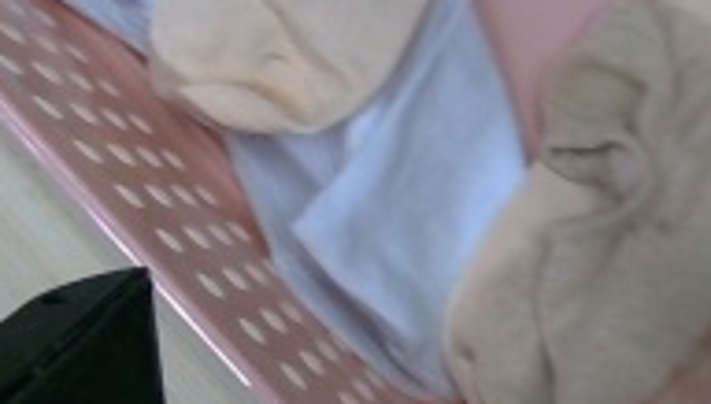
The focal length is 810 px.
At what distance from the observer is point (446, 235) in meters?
0.247

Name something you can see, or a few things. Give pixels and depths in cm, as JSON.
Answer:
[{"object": "tan sock", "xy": [679, 153], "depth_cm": 23.0}]

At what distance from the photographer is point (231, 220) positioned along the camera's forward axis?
9.99 inches

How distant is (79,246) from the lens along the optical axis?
0.285 m

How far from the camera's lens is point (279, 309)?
226mm

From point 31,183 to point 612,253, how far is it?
19.4cm

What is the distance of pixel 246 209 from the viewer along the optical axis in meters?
0.266

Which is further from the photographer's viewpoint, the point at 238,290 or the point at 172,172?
the point at 172,172

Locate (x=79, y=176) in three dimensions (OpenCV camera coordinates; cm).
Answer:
(-6.2, -0.6, 19.6)

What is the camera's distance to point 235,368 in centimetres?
18.7

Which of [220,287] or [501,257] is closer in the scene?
[220,287]

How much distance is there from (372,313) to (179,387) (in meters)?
0.082

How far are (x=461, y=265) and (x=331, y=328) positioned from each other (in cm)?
4.5

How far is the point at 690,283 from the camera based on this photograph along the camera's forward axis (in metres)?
0.227

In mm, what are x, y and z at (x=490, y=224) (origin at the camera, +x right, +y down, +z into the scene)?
(43, 7, 250)

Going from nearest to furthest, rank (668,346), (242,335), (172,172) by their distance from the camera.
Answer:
1. (242,335)
2. (668,346)
3. (172,172)

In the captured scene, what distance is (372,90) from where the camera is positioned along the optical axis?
23.4 cm

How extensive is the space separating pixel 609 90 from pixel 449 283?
77mm
